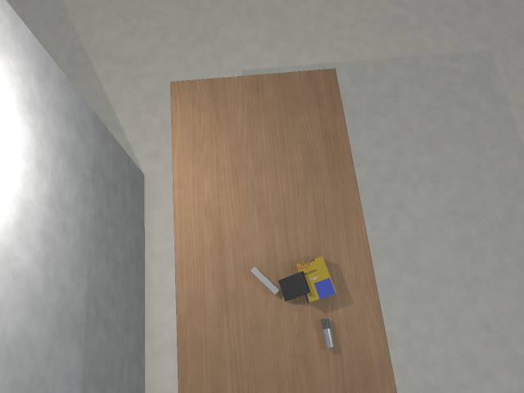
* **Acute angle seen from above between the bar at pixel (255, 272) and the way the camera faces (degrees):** 47
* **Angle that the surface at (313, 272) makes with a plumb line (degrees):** 90
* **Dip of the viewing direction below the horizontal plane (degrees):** 72
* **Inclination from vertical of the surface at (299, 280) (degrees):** 56
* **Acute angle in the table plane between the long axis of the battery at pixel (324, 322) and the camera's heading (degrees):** 10
